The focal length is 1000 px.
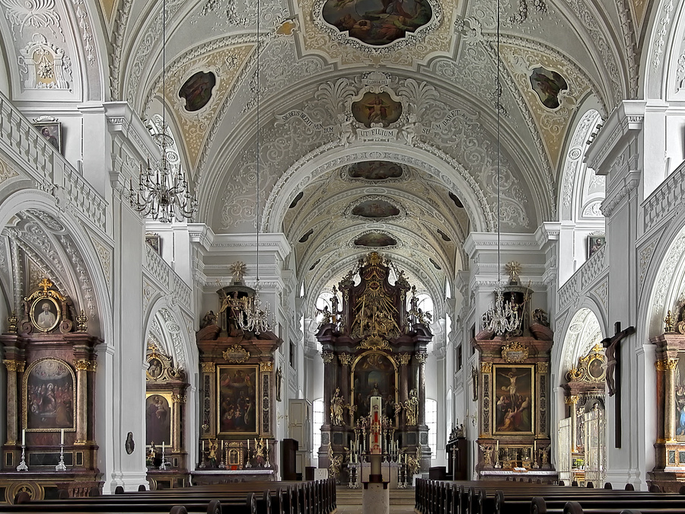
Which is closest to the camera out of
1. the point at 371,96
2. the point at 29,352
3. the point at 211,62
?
the point at 29,352

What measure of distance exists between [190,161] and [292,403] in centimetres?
1131

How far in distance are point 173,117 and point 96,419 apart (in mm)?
7146

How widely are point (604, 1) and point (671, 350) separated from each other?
494 cm

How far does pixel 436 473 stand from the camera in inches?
1020

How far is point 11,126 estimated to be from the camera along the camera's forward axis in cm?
1053

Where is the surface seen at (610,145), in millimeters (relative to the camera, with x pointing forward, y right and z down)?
(14756, 3975, -1651)

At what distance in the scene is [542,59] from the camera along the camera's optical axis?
17.5m

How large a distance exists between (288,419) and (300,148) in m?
9.40

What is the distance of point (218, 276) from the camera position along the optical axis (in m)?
22.9

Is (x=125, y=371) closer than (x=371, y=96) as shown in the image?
Yes

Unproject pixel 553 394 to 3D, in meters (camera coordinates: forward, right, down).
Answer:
(21.64, 4.59, 2.98)

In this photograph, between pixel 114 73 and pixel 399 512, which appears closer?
pixel 114 73

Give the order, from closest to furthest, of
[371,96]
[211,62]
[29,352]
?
[29,352] → [211,62] → [371,96]

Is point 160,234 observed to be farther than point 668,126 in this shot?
Yes

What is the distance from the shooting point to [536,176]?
21200mm

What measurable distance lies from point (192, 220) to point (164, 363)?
121 inches

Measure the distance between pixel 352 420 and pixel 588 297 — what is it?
60.0 ft

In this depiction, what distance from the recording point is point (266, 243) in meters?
22.7

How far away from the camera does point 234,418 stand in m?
22.2

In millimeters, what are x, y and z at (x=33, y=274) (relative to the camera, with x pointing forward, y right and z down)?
(13674, -4174, 236)

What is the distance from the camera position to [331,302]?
37.4 m

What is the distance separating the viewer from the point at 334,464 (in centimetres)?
3334
